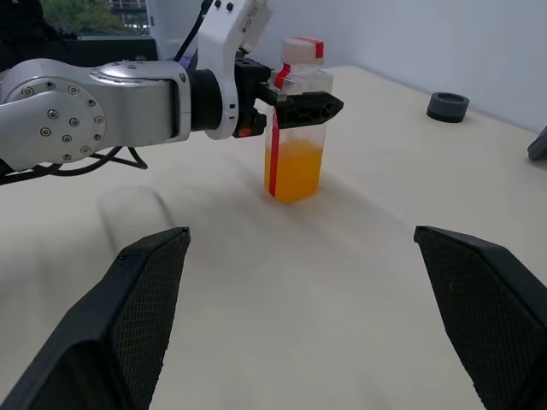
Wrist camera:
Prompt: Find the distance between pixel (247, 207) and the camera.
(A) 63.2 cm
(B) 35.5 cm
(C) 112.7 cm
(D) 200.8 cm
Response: B

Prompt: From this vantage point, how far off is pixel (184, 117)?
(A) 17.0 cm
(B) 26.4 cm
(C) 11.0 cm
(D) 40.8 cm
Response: B

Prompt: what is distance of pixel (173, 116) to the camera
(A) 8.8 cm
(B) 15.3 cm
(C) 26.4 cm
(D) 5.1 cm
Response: C

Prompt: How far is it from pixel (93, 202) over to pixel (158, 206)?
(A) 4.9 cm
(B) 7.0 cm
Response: B

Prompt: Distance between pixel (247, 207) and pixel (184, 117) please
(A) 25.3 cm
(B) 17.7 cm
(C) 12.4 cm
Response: C

